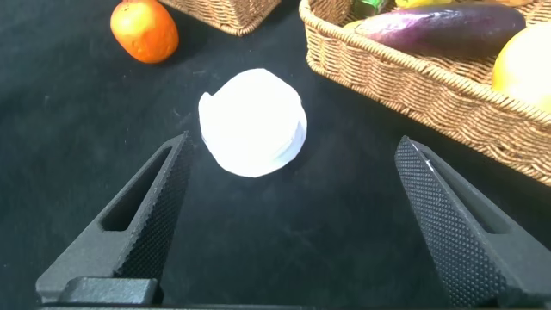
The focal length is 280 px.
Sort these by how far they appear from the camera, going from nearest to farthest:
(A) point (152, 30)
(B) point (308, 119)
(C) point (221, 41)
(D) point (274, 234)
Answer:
(D) point (274, 234), (B) point (308, 119), (A) point (152, 30), (C) point (221, 41)

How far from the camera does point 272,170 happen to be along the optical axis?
0.889 ft

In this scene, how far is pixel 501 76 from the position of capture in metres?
0.214

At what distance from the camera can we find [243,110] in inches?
10.59

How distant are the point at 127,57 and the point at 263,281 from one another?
1.169ft

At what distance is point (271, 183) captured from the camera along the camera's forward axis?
0.268 metres

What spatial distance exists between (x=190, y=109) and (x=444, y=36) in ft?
0.882

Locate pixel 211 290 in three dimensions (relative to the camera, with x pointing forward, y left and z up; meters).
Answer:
(0.240, 0.054, -0.114)

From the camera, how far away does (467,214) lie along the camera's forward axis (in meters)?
0.078

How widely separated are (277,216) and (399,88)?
0.157 metres

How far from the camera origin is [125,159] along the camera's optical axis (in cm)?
31.9

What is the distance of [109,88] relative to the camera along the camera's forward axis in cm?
37.7

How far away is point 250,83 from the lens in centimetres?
27.8

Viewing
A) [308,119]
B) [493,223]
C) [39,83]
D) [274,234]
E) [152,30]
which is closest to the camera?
[493,223]

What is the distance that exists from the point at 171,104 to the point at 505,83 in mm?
328

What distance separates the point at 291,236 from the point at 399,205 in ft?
0.315

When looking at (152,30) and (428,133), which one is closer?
(428,133)

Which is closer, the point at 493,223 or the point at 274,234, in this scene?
the point at 493,223

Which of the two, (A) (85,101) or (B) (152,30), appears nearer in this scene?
(B) (152,30)

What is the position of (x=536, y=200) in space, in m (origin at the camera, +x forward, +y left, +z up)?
(0.215, -0.205, -0.033)

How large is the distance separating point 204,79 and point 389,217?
25.9 centimetres

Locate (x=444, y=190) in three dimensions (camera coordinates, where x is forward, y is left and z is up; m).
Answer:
(0.087, -0.054, -0.010)

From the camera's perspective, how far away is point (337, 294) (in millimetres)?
218
